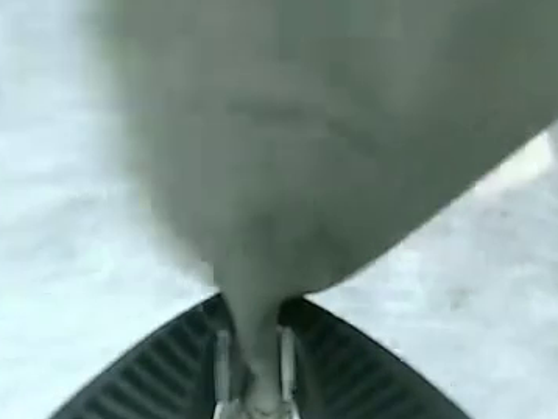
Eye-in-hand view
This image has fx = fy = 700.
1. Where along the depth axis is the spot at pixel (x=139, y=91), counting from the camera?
About 7.3 inches
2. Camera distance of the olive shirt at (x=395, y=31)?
About 6.3 inches
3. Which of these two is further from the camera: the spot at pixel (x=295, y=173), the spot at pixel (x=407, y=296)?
The spot at pixel (x=407, y=296)
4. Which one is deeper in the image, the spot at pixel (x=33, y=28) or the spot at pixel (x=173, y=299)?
The spot at pixel (x=173, y=299)
